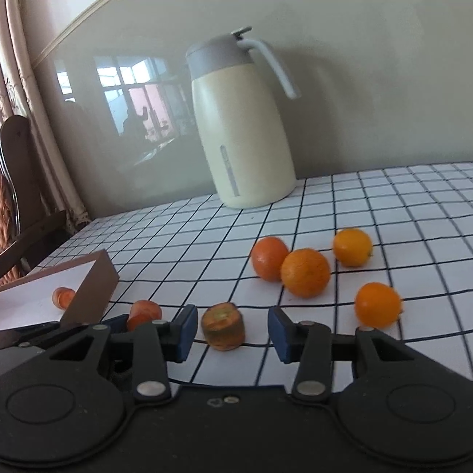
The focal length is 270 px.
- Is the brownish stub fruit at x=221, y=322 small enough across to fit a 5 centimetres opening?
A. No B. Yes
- B. Yes
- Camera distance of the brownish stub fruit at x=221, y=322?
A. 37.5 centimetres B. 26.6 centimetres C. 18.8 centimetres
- C. 18.8 centimetres
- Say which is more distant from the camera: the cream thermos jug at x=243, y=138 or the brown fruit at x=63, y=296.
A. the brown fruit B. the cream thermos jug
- B. the cream thermos jug
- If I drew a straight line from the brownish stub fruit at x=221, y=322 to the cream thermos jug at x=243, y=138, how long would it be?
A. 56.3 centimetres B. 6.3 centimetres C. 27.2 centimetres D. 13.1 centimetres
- C. 27.2 centimetres
